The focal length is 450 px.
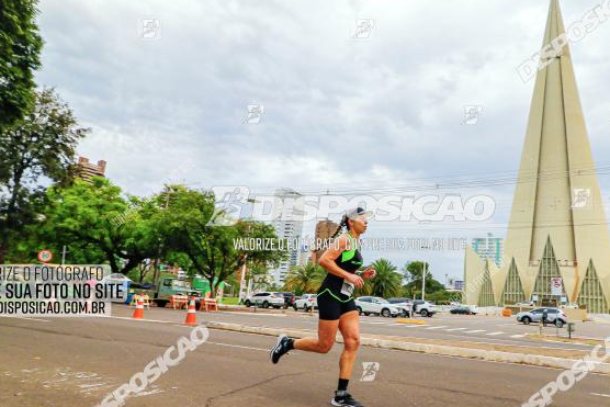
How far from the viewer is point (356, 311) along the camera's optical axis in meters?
4.90

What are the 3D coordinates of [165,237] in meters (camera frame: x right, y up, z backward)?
(-10.28, -2.68, -35.20)

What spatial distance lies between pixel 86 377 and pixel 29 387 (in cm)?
67

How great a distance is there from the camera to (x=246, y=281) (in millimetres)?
62472

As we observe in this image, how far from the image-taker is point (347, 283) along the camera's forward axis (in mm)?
4785

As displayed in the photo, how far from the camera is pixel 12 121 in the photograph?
62.5ft

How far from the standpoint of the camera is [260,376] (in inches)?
245

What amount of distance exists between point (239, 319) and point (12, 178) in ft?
68.3

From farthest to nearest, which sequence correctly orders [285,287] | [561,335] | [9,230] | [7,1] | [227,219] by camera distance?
[285,287]
[227,219]
[9,230]
[561,335]
[7,1]

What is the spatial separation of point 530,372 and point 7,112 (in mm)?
19937

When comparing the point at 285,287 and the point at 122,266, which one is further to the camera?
the point at 285,287

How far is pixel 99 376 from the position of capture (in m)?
5.92

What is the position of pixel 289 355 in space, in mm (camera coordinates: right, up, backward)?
(-271, -2993, -8657)

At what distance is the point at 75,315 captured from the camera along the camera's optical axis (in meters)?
16.4

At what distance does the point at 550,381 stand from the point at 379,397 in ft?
11.8

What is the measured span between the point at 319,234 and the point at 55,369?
23.0 m

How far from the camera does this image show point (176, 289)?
3090 centimetres

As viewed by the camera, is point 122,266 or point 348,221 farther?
point 122,266

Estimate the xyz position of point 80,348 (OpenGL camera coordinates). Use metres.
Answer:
(-3.92, -2.60, -8.39)

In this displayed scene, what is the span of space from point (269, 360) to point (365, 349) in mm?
3640

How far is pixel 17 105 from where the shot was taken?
18.6m

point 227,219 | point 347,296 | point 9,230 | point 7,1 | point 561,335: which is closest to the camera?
point 347,296

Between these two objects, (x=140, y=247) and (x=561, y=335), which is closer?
(x=561, y=335)
